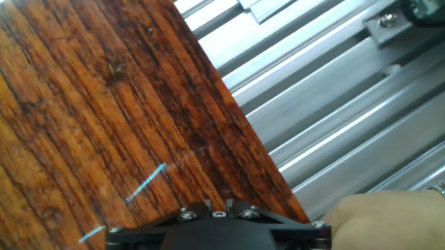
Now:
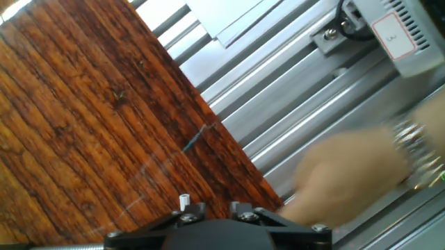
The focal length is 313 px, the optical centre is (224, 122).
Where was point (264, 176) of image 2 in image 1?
[293, 192]
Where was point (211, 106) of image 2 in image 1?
[234, 95]
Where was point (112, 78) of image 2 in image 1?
[109, 46]
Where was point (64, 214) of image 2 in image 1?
[17, 222]
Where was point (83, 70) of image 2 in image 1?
[72, 32]
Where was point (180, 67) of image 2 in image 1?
[199, 41]
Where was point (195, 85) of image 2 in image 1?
[217, 67]
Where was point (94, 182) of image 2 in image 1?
[66, 181]
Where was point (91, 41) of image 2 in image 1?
out of view
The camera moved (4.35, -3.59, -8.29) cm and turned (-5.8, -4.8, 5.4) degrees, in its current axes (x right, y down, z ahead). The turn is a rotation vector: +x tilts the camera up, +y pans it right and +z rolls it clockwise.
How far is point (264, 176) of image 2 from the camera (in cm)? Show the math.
Match in image 1: (293, 192)
Lens distortion: small
Without the rotation = (293, 192) rotated by (5.8, 4.8, -5.4) degrees = (325, 153)
Disparity in x = 325 - 264 = 61 px
Pixels from centre = 325 - 224 = 101 px
Depth = (focal length · move right - pixels from centre · move ahead) / disparity = (313 · 4.35 - 101 · (-8.29)) / 61 = (1361.55 - (-837.29)) / 61 = 2198.84 / 61 = 36.0 cm
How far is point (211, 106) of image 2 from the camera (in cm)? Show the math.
Match in image 1: (234, 95)
Lens distortion: small
Without the rotation = (234, 95) rotated by (5.8, 4.8, -5.4) degrees = (257, 60)
Disparity in x = 257 - 211 = 46 px
Pixels from centre = 257 - 224 = 33 px
Depth = (focal length · move right - pixels from centre · move ahead) / disparity = (313 · 4.35 - 33 · (-8.29)) / 46 = (1361.55 - (-273.57)) / 46 = 1635.12 / 46 = 35.5 cm
